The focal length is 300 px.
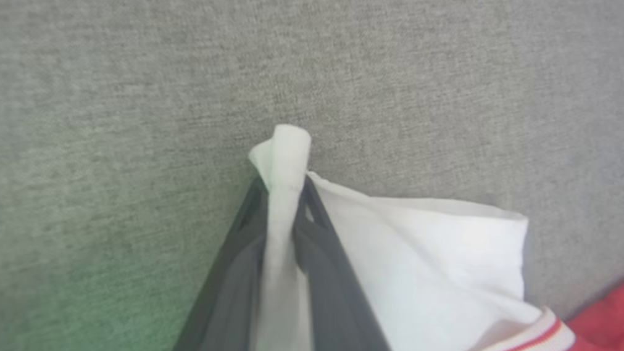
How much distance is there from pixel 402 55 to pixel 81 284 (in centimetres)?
11.2

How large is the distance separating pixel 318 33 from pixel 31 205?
0.289ft

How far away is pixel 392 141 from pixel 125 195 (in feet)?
0.255

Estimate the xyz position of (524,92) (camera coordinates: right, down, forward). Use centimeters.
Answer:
(7.7, -3.0, 11.1)

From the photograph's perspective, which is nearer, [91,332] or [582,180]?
[91,332]

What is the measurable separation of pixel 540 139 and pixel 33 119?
6.29 inches

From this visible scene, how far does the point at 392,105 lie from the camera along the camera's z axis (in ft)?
0.313

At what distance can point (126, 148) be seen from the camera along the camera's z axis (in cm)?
7.4

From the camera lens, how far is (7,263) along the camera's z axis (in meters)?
0.069

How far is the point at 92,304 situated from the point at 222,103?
62mm

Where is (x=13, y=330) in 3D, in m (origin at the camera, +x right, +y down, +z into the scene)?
(-0.075, 0.039, 0.070)

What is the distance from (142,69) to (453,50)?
9.5 cm

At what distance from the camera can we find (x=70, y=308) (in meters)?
0.074

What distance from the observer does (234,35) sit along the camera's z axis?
7.9cm

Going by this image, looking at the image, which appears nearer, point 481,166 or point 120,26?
point 120,26

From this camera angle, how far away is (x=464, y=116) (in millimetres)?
103

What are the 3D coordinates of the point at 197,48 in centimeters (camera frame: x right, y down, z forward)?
(-3.0, -3.4, 7.7)

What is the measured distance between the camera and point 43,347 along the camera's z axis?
73mm

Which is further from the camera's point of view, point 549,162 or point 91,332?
point 549,162

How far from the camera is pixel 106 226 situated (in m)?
0.074

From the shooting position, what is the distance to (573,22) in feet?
0.379
